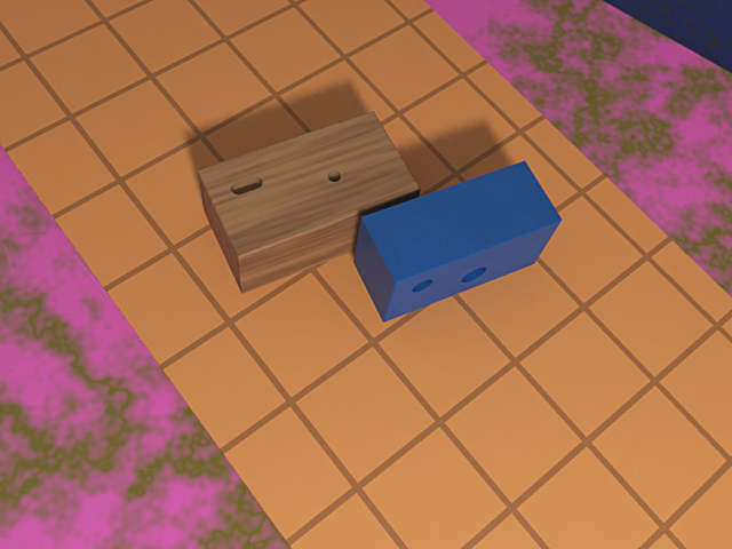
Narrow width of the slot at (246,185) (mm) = 6
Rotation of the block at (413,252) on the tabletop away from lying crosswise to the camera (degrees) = 25
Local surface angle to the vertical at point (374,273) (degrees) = 0
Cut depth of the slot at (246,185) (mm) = 5
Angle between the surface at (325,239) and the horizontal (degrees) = 90
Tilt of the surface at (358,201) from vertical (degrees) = 90
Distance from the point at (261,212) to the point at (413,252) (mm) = 59
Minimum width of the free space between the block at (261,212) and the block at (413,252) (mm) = 5
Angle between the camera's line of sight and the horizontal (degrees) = 63
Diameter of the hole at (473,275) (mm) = 11
